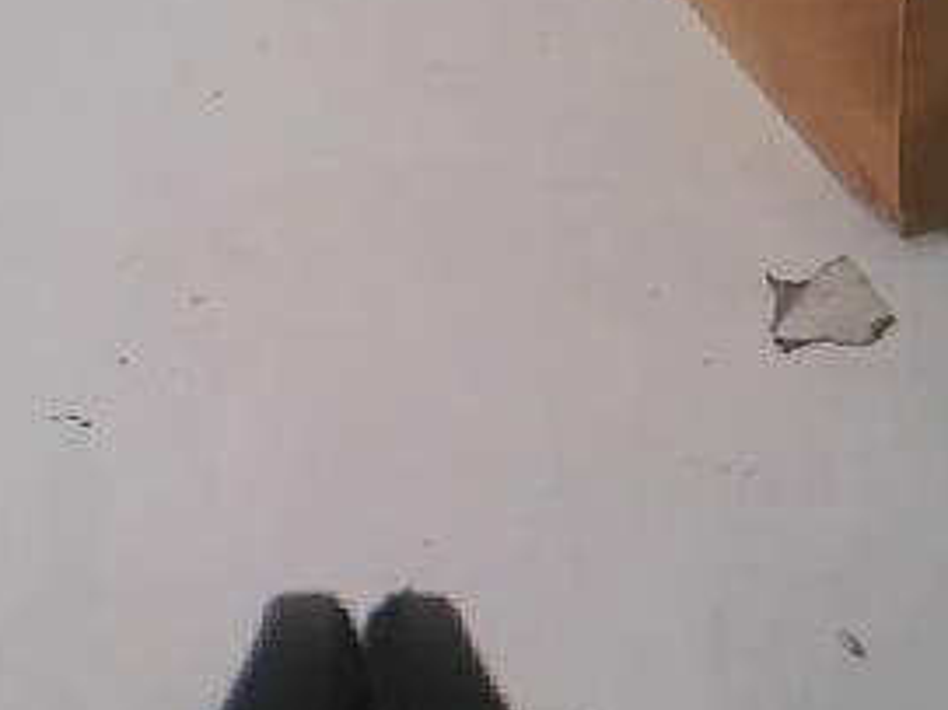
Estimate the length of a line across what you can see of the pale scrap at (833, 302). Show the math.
Actual span ~ 1.9 cm
Endpoints: (771, 308), (883, 298)
Span in the image = sqrt((883 - 771)**2 + (308 - 298)**2) = 112 px
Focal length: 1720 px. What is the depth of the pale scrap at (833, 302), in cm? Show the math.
Distance from the camera = focal length * actual span / span in the image = 1720 * 1.9 / 112 = 29.2 cm
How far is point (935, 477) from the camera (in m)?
0.27
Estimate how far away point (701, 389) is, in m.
0.29
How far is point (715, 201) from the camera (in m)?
0.33
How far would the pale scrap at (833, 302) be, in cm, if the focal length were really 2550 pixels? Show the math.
Distance from the camera = focal length * actual span / span in the image = 2550 * 1.9 / 112 = 43.3 cm
